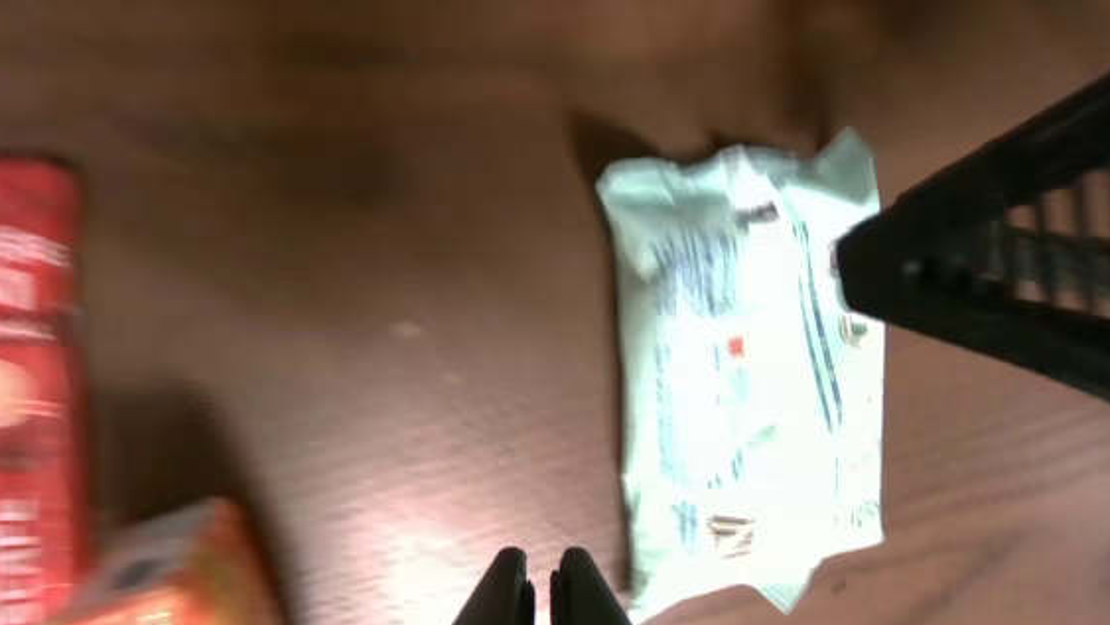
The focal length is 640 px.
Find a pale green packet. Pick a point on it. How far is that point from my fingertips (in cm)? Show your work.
Where the fingertips would meet: at (529, 582), depth ≈ 9.5 cm
Pale green packet: at (752, 355), depth ≈ 16.7 cm
Ahead = object depth - fingertip depth = 16.7 - 9.5 = 7.2 cm
Right of the fingertips ≈ 5.7 cm
Down from the fingertips ≈ -3.4 cm
Straight-line distance = √(ahead² + right² + down²) = √(7.2² + 5.7² + (-3.4)²) = 9.8 cm
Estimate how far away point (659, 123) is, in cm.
17.6
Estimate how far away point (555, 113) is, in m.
0.169
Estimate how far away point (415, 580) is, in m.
0.182
